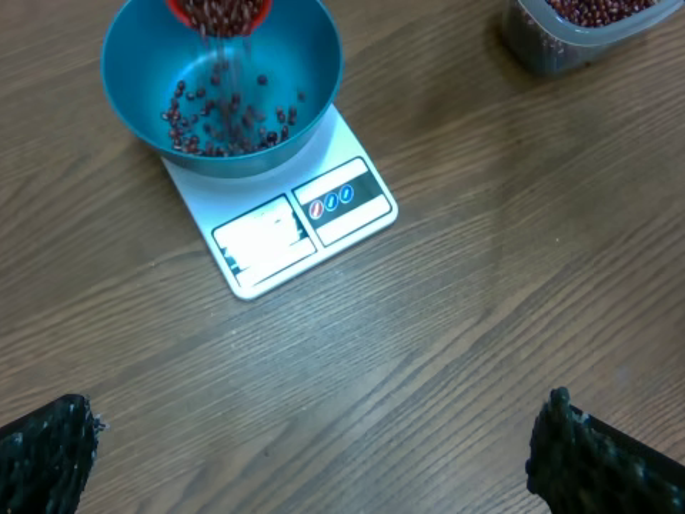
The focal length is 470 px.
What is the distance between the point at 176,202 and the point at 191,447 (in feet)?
0.65

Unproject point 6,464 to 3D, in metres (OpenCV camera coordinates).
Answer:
(-0.052, 0.032, 0.068)

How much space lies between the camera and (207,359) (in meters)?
0.35

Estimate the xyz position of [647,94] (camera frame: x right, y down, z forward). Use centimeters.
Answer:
(30.1, -16.0, 46.8)

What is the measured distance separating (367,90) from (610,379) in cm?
32.5

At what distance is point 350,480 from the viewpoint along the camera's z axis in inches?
13.25

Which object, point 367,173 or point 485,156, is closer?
point 367,173

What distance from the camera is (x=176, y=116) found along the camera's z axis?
1.204 feet

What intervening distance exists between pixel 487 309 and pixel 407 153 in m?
0.15

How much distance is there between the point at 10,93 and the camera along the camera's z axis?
1.340ft

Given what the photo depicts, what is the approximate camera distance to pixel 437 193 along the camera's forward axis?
0.41 metres

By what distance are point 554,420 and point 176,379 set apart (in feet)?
1.01

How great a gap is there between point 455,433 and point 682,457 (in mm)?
178

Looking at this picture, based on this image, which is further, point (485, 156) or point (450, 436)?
point (485, 156)

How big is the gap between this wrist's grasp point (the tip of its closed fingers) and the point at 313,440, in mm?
268

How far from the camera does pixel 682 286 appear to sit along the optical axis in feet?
1.34

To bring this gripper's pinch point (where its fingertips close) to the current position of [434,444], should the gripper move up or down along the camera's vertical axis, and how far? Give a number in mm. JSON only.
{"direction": "down", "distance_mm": 107}

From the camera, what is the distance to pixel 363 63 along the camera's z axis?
45.1cm

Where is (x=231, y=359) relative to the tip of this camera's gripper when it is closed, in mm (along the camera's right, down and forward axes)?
(-80, 45, 259)

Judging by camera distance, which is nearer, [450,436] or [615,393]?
[450,436]

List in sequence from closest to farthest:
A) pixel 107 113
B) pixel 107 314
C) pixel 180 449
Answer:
pixel 180 449 < pixel 107 314 < pixel 107 113

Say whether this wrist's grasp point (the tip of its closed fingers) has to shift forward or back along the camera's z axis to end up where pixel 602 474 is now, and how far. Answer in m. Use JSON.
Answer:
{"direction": "back", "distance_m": 0.017}

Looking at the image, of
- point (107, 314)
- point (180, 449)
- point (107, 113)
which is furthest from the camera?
point (107, 113)

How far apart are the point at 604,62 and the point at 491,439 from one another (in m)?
0.39

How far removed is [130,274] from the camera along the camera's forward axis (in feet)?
1.20

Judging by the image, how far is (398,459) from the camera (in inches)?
13.55

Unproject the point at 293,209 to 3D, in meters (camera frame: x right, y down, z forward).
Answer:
(-0.040, -0.039, 0.376)
